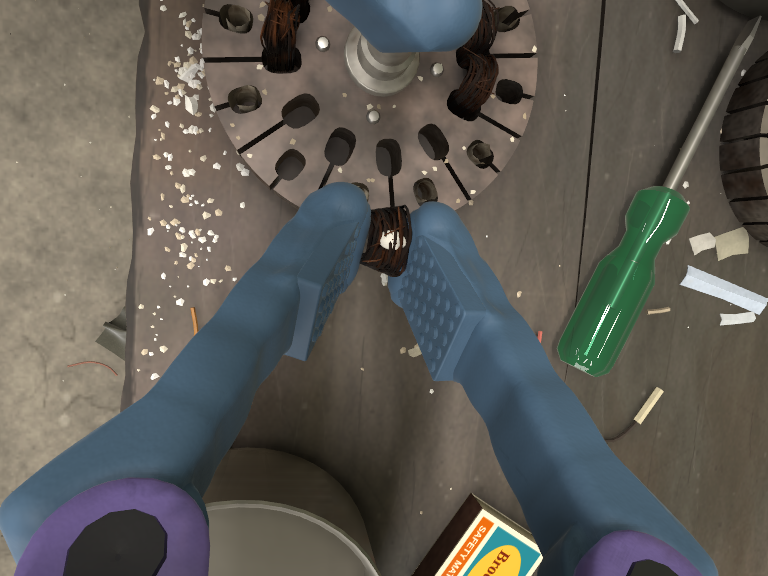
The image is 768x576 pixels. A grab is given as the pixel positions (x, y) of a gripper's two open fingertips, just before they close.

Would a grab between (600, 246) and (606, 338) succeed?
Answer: No

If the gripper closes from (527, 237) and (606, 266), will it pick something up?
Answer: No

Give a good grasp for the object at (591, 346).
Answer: [[523, 296], [660, 328]]

